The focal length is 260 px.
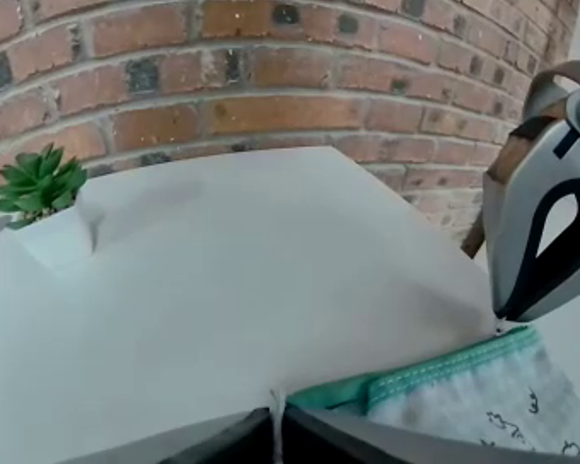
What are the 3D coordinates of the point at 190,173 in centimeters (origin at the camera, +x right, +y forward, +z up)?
(-12.1, 30.7, 7.5)

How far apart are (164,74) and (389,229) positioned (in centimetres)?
30.9

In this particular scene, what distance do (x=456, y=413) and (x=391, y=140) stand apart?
451 millimetres

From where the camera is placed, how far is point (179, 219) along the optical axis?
223 mm

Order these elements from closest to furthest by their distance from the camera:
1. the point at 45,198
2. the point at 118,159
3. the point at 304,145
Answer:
the point at 45,198
the point at 118,159
the point at 304,145

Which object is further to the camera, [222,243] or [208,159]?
[208,159]

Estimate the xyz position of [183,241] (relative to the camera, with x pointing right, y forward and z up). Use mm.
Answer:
(-85, 197, -6)

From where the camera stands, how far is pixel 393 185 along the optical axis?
51.3 cm

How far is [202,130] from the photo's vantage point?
334 millimetres

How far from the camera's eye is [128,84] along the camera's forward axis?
26.7cm

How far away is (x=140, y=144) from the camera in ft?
1.022

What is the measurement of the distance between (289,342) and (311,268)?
6.2 centimetres

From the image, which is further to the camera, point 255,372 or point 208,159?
point 208,159

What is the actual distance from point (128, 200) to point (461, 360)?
1.031ft

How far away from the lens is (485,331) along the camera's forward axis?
14.3 cm

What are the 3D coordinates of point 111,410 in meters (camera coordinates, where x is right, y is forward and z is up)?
(-0.087, 0.089, -0.084)

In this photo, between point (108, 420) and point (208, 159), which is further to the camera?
point (208, 159)

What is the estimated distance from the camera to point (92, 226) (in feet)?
0.697

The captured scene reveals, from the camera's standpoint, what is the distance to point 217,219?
226mm

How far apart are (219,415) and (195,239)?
0.450ft

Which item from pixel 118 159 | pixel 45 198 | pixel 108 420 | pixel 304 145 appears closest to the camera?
pixel 108 420

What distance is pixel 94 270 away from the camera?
0.542 ft

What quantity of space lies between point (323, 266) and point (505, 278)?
118mm
